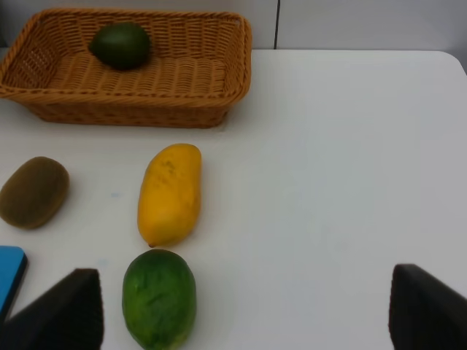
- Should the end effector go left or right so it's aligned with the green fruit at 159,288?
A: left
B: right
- A
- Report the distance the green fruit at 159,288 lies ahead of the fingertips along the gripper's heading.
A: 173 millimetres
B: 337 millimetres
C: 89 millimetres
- A
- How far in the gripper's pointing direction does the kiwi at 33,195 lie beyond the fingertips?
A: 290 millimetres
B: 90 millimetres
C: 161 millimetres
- A
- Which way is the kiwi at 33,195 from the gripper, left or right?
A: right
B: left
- B
